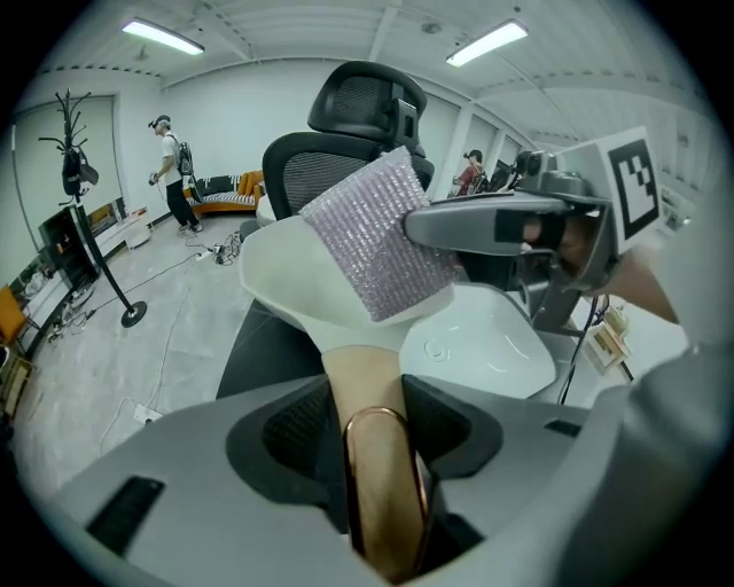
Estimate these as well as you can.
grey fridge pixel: not visible
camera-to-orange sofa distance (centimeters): 241.3
